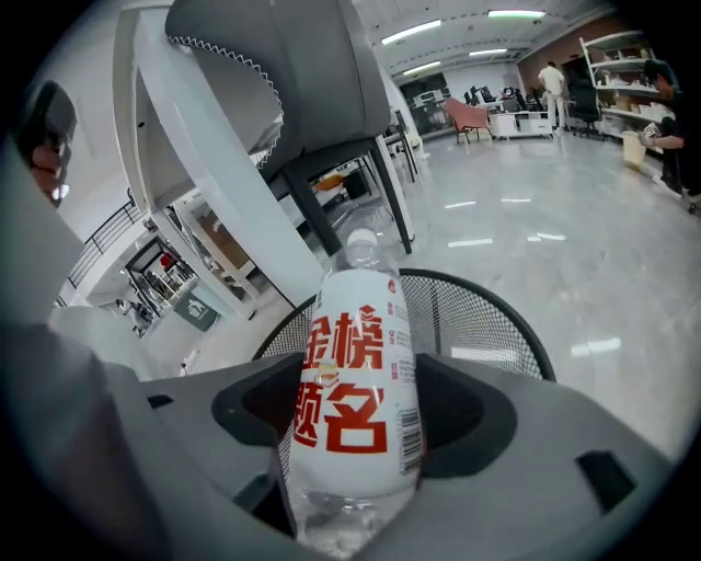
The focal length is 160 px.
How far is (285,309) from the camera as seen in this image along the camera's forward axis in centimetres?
71.4

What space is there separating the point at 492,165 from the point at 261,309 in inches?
81.09

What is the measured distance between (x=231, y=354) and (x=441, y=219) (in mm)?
1182

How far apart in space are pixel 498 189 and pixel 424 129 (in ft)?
22.294

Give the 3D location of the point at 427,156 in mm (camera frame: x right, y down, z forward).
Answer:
(1200, -1993, 2299)

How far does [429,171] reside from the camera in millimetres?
1480

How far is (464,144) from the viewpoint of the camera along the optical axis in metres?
2.270

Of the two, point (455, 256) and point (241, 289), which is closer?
point (455, 256)

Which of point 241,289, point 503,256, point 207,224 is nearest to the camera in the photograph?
point 503,256

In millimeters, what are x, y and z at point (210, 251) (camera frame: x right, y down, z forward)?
(-845, -136, 776)

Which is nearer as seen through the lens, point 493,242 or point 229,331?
point 493,242

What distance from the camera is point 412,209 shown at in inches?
36.74

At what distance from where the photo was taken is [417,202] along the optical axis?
99.3 centimetres

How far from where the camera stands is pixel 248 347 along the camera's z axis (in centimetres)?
60.3

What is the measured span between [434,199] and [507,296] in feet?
2.564

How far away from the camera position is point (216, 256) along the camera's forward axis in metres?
0.800

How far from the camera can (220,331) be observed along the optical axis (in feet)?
2.590

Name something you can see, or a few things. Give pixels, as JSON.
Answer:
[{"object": "round black mesh bin", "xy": [482, 313]}, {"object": "clear plastic bottle", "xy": [353, 395]}]
